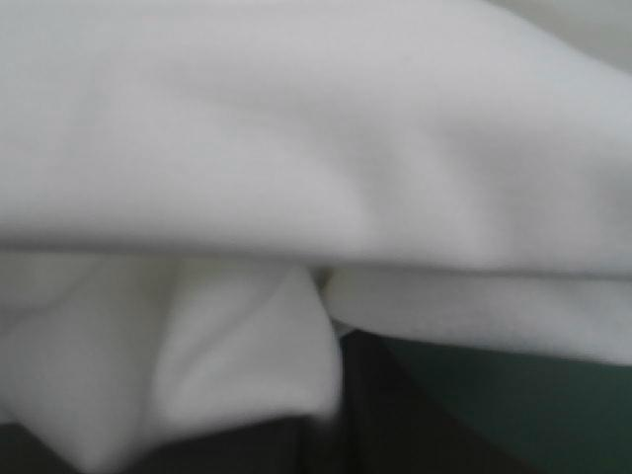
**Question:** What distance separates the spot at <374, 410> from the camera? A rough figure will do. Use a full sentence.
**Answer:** From where the picture was taken, the spot at <374, 410> is about 8 centimeters away.

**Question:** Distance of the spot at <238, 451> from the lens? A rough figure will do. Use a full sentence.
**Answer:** The camera sees the spot at <238, 451> at a depth of 6 centimeters.

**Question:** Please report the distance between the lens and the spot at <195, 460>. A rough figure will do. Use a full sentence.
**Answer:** The picture puts the spot at <195, 460> at a depth of 6 centimeters.

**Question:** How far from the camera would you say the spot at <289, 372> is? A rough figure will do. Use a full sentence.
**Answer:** The camera sees the spot at <289, 372> at a depth of 9 centimeters.

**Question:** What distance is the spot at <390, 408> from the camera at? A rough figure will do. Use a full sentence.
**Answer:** The depth of the spot at <390, 408> is 8 centimeters.

